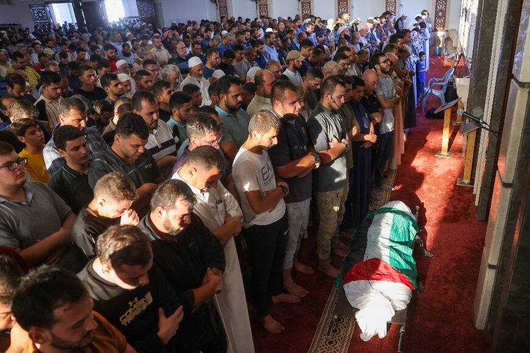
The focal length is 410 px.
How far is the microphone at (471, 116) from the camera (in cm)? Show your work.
Opposite edges: (458, 110), (483, 121)
True size across the line of sight ≈ 24.3 cm
Apparent size = √((483 − 458)² + (121 − 110)²) = 27 px
Depth = focal length × true size / apparent size = 410 × 24.3 / 27 = 369.0 cm
